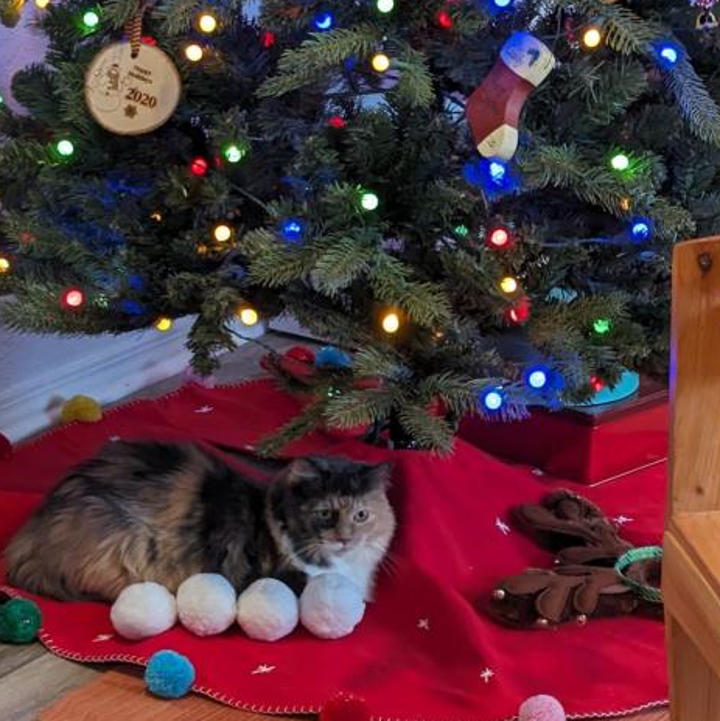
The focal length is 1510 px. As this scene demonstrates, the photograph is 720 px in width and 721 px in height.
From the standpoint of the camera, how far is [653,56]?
216cm

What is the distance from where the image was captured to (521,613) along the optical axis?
2.17 m

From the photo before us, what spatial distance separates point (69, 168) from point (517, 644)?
994mm

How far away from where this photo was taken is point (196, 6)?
2130mm

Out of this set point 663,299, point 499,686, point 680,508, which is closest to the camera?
point 680,508

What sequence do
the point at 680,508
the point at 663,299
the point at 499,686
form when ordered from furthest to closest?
1. the point at 663,299
2. the point at 499,686
3. the point at 680,508

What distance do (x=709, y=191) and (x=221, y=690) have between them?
1.08 metres

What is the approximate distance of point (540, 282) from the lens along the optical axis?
2.28 meters

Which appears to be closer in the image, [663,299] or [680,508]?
[680,508]

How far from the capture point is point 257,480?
90.7 inches

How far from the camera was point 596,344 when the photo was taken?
2.29 meters

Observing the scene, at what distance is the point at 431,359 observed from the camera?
7.23ft

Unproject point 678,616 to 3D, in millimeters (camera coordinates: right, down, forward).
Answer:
(337, 271, 1593)

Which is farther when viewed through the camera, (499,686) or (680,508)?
(499,686)

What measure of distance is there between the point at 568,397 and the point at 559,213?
0.30m

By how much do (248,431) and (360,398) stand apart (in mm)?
792

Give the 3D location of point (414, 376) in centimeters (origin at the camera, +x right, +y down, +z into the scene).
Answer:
(8, 2, 220)

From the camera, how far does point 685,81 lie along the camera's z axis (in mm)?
2158

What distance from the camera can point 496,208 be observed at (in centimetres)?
230

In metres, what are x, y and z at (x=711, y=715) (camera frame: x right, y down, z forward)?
(0.39, 0.39, 1.68)

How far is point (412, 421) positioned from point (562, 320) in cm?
29

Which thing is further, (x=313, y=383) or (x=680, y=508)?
(x=313, y=383)

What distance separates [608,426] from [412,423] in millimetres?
659
